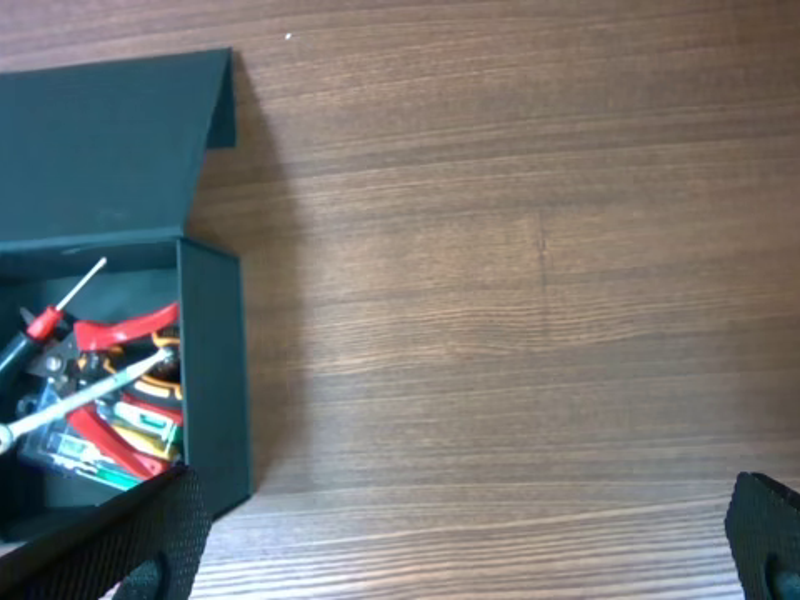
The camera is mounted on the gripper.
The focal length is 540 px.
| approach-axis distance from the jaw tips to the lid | 315 millimeters |
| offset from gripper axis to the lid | 276 millimeters left / 16 millimeters up |
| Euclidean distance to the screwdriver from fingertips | 438 millimeters |
